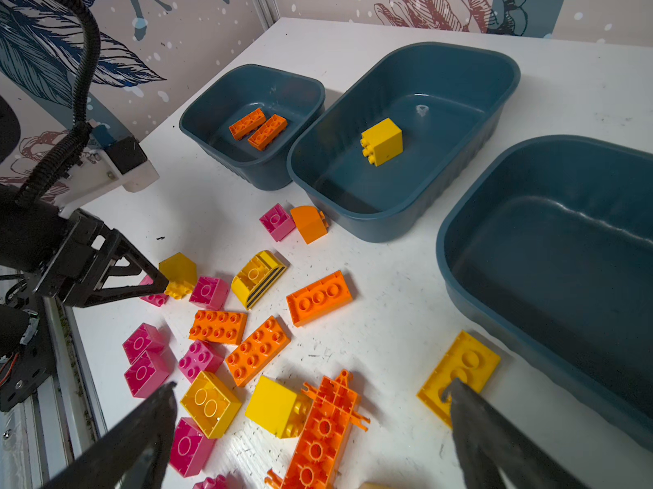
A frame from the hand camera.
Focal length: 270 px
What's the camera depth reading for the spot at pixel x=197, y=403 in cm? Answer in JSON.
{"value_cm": 25.4}
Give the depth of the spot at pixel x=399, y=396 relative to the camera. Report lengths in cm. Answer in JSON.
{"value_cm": 23.4}
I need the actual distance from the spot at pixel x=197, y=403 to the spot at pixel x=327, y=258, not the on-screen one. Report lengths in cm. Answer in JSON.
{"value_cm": 18.5}
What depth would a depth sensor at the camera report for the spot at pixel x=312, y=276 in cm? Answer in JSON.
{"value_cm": 31.1}
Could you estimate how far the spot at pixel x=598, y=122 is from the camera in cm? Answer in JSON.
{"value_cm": 30.3}
